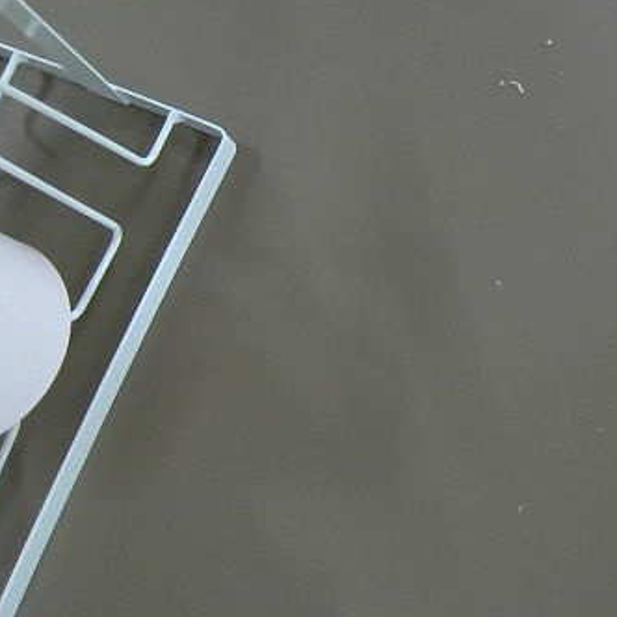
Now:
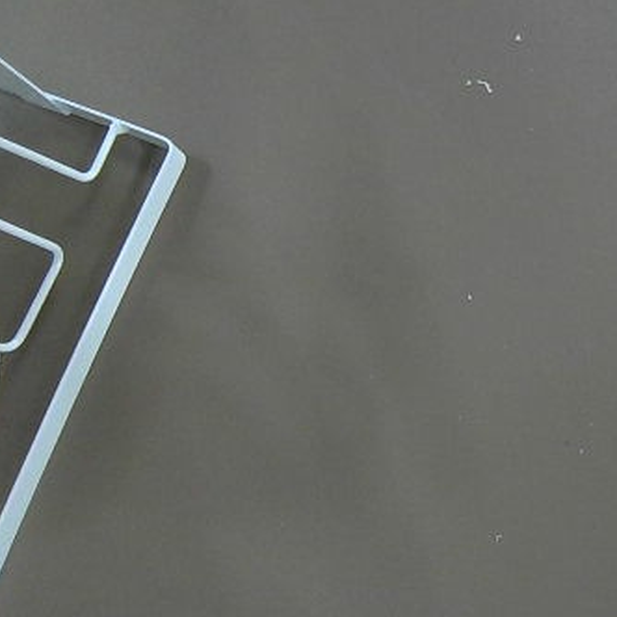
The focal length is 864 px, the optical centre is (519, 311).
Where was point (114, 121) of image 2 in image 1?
[171, 111]
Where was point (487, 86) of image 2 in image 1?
[520, 86]
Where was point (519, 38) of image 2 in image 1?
[550, 42]
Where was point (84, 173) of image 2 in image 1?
[143, 158]
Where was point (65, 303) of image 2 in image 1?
[122, 279]
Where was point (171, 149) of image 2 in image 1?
[224, 138]
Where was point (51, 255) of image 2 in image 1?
[110, 233]
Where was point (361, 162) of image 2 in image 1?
[400, 154]
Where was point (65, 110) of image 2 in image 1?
[126, 100]
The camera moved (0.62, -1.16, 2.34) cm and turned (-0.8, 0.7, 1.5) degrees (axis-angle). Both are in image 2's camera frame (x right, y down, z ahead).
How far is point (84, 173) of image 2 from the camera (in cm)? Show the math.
In image 1: (143, 158)
Lens distortion: small
Corrected for the turn = (143, 158) rotated by (0.8, -0.7, -1.5) degrees = (125, 155)
Disparity in x = 125 - 84 = 41 px
Pixels from centre = 125 - 519 = -394 px
Depth = (focal length · move right - pixels from centre · move ahead) / disparity = (864 · 0.62 - (-394) · 2.34) / 41 = (535.68 - (-921.96)) / 41 = 1457.64 / 41 = 35.6 cm
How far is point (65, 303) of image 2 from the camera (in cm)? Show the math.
In image 1: (122, 279)
Lens distortion: small
Corrected for the turn = (122, 279) rotated by (0.8, -0.7, -1.5) degrees = (108, 277)
Disparity in x = 108 - 65 = 43 px
Pixels from centre = 108 - 519 = -411 px
Depth = (focal length · move right - pixels from centre · move ahead) / disparity = (864 · 0.62 - (-411) · 2.34) / 43 = (535.68 - (-961.74)) / 43 = 1497.42 / 43 = 34.8 cm
